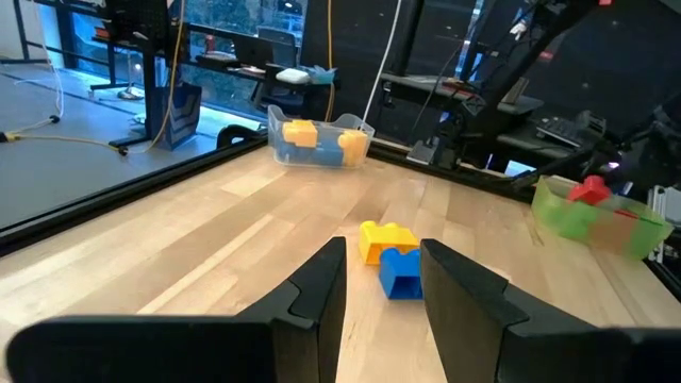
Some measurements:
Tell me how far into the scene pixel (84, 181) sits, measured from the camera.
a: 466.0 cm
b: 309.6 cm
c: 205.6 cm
c
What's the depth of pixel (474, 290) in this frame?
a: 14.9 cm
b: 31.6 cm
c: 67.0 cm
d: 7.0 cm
d
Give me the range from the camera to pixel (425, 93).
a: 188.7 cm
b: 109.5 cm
b
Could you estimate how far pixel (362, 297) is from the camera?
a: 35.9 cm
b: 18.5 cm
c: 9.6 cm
a
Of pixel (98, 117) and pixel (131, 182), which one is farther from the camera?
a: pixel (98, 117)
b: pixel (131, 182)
a
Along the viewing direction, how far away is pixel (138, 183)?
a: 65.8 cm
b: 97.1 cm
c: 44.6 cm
c
